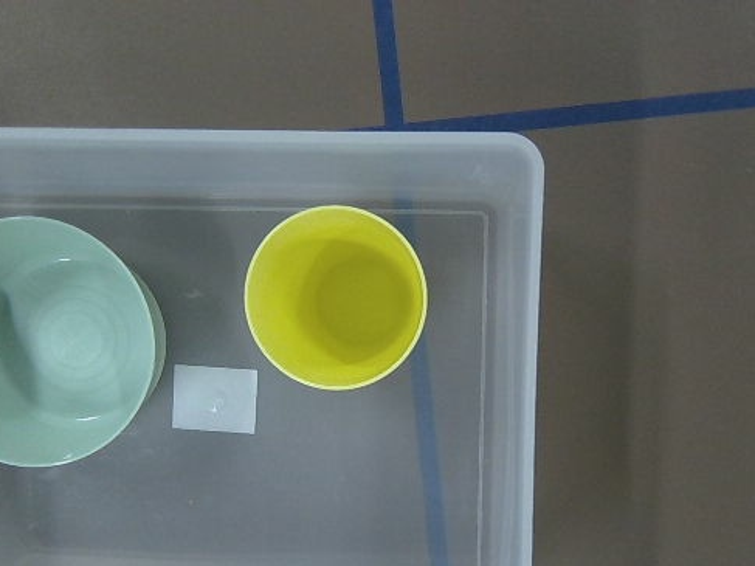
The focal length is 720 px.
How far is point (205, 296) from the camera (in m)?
0.387
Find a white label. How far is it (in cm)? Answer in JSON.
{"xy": [216, 397], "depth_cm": 39.2}
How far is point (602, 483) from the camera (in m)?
0.394
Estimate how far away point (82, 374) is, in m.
0.392
